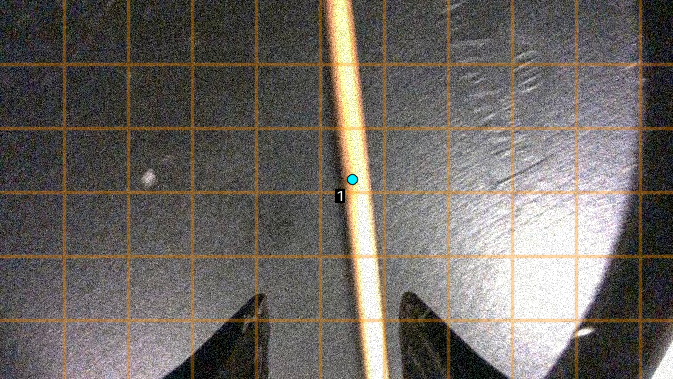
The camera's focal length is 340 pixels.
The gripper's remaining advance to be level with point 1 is 1.9 inches.
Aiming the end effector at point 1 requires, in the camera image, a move up.
